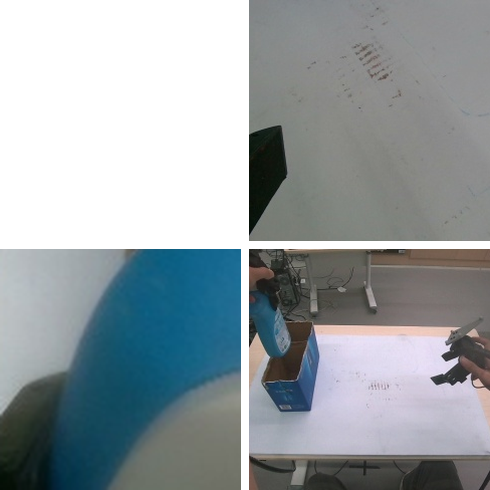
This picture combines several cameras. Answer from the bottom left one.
depth at the spot at pixel <79, 252> (cm) ... 43
depth at the spot at pixel <8, 483> (cm) ... 8
depth at the spot at pixel <35, 269> (cm) ... 44
depth at the spot at pixel <11, 316> (cm) ... 44
depth at the spot at pixel <89, 294> (cm) ... 43
depth at the spot at pixel <74, 299> (cm) ... 44
